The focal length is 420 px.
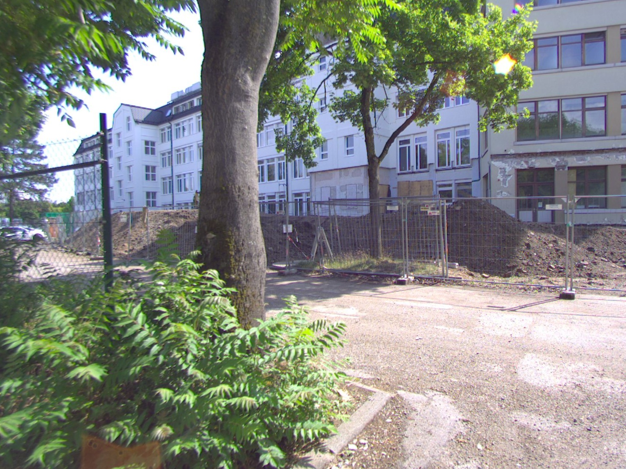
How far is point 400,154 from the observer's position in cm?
3908

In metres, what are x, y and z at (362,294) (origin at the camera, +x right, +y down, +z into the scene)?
(1.00, 1.17, 8.49)

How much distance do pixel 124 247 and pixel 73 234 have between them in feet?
2.35

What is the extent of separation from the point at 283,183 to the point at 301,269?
3630cm

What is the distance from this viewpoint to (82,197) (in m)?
3.26

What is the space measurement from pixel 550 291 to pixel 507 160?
1949 cm

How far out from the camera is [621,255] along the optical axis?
14.0 meters

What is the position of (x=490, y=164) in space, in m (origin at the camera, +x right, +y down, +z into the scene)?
(11.77, -4.49, 27.37)

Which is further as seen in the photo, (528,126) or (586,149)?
(528,126)

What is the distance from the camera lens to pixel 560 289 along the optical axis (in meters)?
8.77

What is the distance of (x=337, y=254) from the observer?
13.0 meters

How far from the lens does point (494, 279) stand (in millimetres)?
10302

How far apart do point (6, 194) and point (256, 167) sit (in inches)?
1304

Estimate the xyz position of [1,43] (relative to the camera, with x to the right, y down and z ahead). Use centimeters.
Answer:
(-148, -88, 205)

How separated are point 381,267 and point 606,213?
20.7 m

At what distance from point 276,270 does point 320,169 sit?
2842 centimetres

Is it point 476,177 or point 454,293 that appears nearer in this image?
point 454,293

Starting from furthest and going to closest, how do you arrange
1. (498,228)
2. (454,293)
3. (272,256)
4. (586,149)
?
(586,149) → (272,256) → (498,228) → (454,293)

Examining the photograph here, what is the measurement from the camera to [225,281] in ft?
33.2

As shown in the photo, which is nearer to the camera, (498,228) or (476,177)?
(498,228)

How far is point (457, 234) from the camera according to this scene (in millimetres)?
13087

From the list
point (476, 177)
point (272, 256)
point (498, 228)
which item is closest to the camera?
point (498, 228)

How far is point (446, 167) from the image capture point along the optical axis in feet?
112
